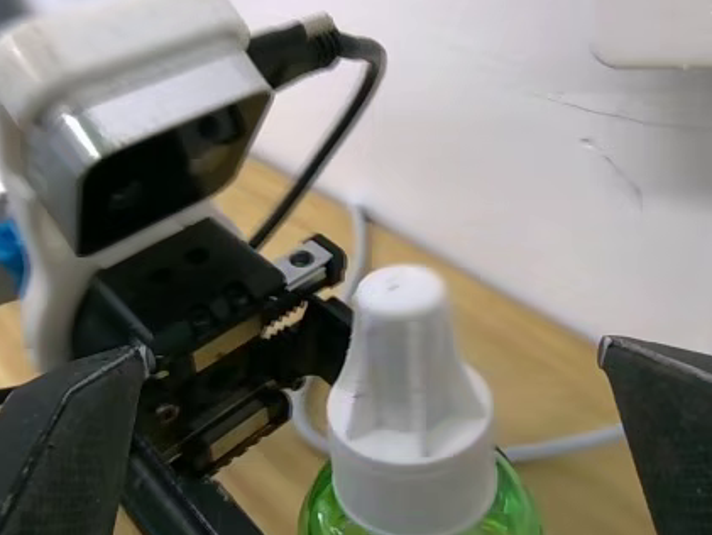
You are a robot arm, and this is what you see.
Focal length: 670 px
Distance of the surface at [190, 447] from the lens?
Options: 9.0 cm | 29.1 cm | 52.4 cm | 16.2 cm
16.2 cm
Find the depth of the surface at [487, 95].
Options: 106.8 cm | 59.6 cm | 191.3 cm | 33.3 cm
33.3 cm
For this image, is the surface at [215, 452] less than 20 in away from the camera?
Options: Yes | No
Yes
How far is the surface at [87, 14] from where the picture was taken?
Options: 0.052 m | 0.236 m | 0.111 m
0.111 m
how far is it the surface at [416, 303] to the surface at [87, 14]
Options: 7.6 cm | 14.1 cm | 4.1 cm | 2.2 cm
7.6 cm
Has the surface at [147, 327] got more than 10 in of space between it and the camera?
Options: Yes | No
No
